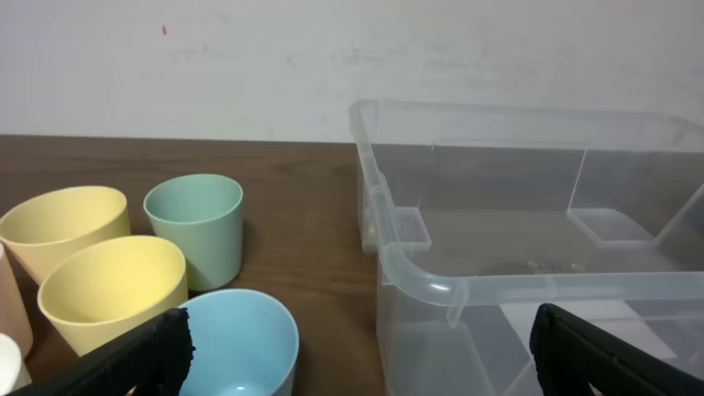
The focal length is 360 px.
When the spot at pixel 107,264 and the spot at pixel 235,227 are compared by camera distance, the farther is the spot at pixel 235,227.
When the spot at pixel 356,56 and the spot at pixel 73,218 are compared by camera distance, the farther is the spot at pixel 356,56.
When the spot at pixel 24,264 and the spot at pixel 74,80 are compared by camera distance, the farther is the spot at pixel 74,80.
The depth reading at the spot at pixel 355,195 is 47 centimetres.
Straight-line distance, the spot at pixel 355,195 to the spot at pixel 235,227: 20 centimetres.
